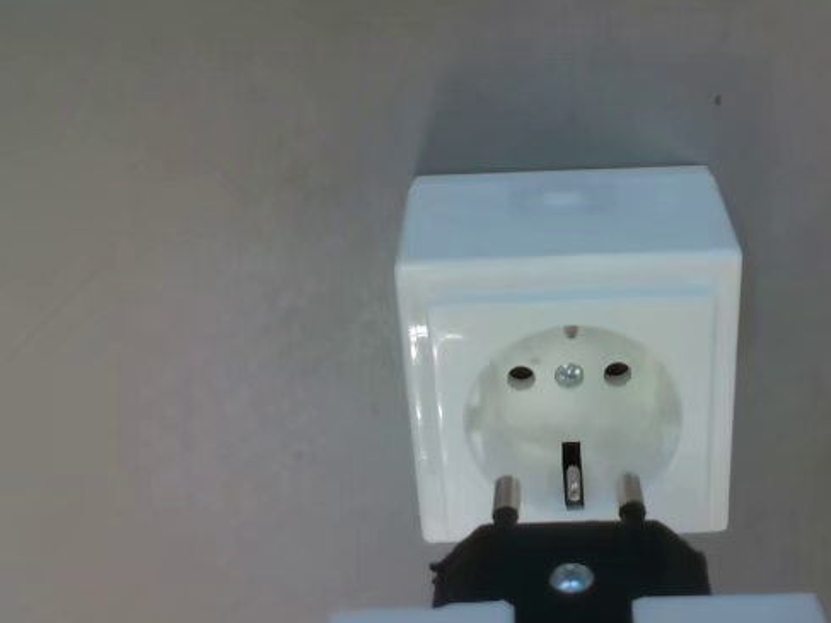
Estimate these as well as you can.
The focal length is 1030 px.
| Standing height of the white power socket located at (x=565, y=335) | 5 centimeters |
